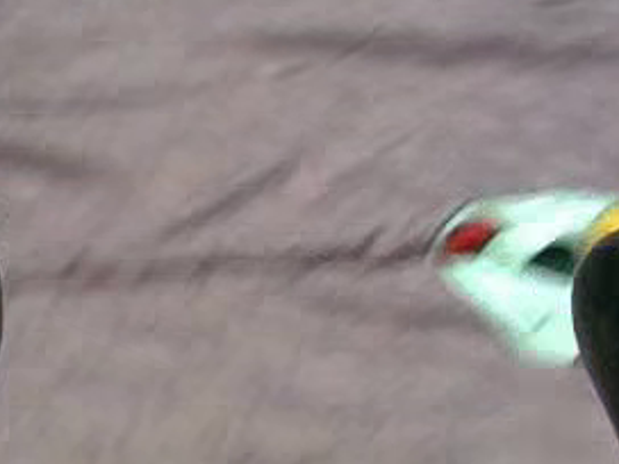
### Checking: how far is the point at (219, 233) from my camera right now?
Approximately 0.324 metres

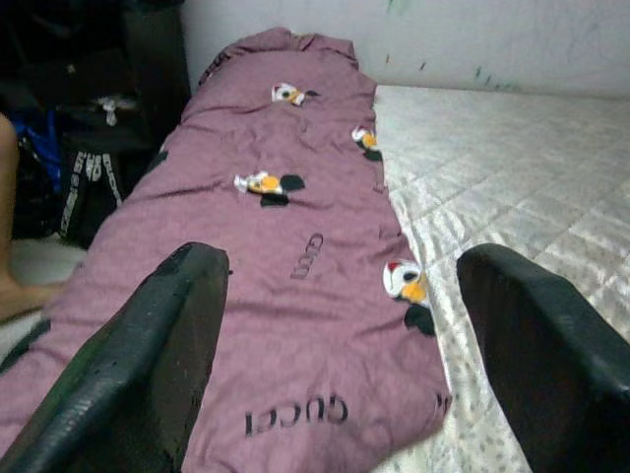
### Checking: how far is the point at (65, 64) from my camera right now?
Approximately 1.018 metres

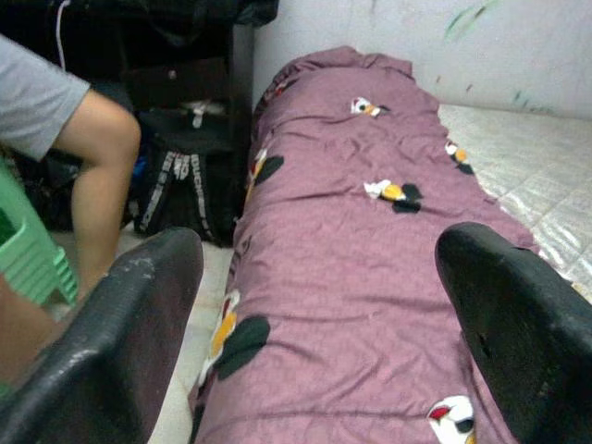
### Checking: how far is the point at (141, 203) from my camera right now?
Approximately 1.150 metres

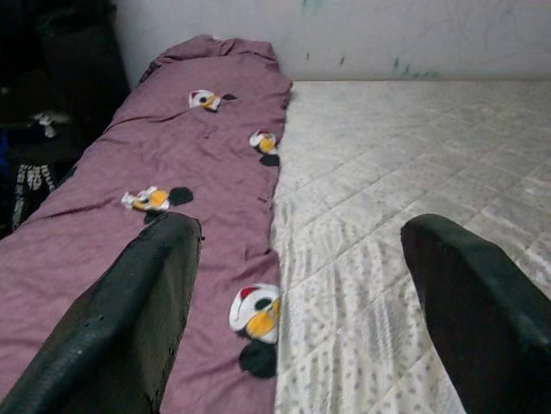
### Checking: how far is the point at (318, 372) from my camera right now?
Approximately 0.430 metres

